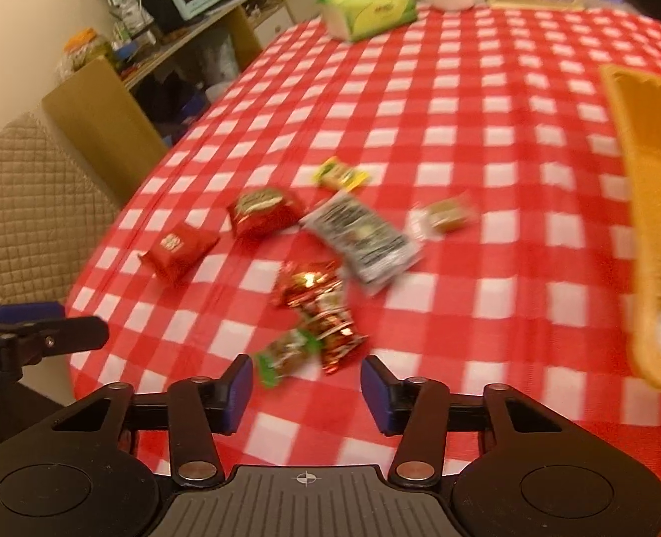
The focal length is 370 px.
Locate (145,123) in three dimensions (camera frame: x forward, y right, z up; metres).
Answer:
(0.805, -0.461, 0.369)

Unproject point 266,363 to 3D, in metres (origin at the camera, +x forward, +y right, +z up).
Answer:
(0.216, -0.038, -0.057)

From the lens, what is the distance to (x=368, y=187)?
0.991 ft

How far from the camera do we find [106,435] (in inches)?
2.32

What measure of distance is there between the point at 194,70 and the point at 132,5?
0.401 meters

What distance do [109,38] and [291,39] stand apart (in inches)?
33.06

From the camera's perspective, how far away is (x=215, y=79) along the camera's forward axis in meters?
1.224

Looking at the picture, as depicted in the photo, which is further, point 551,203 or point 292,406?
point 551,203

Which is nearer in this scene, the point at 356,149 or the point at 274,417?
the point at 274,417

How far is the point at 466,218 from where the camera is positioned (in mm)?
242

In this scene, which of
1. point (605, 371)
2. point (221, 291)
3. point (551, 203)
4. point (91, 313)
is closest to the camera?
point (605, 371)

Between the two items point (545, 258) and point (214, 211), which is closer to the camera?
point (545, 258)

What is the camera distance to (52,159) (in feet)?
2.448

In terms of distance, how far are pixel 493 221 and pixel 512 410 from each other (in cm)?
18.8

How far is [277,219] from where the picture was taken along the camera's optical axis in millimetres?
291

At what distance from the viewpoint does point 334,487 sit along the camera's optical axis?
0.175 feet

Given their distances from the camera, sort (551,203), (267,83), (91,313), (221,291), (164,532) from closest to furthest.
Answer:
(164,532) < (551,203) < (221,291) < (91,313) < (267,83)

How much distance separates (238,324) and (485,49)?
45.0 cm

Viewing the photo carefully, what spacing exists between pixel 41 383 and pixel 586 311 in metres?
1.386

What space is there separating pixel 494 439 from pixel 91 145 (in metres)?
1.208

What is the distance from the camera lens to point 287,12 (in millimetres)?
1265

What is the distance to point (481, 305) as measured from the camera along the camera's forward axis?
0.690ft

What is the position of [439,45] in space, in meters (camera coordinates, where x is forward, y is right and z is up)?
(0.436, 0.157, 0.309)
